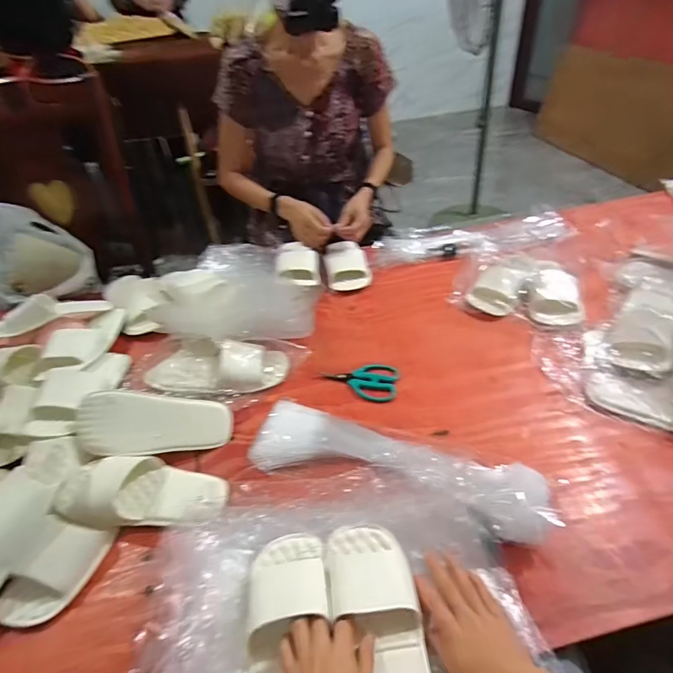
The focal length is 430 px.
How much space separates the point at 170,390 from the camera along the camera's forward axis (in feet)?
2.533

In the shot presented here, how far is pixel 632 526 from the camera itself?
56.7 cm

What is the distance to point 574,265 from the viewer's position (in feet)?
3.184

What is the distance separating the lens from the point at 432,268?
3.363ft

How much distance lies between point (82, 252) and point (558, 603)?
1151 millimetres

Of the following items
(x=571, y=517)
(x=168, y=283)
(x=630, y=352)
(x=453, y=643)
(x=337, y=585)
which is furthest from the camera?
(x=168, y=283)

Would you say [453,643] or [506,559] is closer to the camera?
[453,643]

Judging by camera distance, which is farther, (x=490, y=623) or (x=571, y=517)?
(x=571, y=517)

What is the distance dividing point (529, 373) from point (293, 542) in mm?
485

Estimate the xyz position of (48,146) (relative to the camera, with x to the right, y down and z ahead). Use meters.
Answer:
(-0.763, -0.502, 1.139)

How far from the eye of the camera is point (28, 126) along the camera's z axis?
1075 mm

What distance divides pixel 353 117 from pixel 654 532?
1.029 meters

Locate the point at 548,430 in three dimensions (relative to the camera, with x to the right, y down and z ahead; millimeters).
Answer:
(333, 147, 675)

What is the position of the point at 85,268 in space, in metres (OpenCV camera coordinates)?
(-0.607, -0.163, 1.039)

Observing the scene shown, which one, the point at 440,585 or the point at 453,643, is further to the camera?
the point at 440,585

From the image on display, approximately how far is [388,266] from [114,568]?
79.7 cm

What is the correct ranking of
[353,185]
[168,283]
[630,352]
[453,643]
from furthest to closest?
[353,185], [168,283], [630,352], [453,643]

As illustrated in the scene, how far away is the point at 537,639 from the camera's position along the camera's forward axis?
0.469 meters

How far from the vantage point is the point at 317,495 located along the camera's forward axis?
0.602 meters

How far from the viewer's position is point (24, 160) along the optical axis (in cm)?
109.3

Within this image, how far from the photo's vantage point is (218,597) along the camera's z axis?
50.2 centimetres

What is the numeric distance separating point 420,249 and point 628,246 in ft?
1.574

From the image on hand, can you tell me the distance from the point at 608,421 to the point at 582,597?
281 mm
